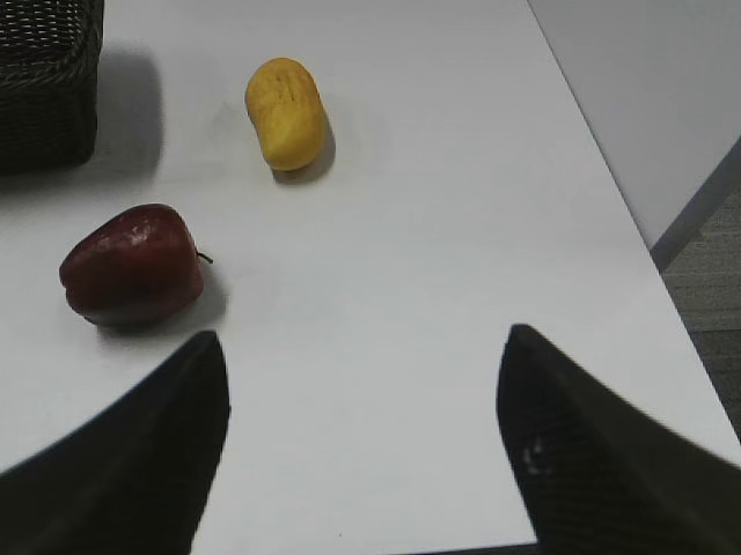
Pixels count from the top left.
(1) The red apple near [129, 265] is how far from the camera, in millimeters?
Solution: 350 millimeters
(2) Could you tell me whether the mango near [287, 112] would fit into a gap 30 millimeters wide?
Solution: No
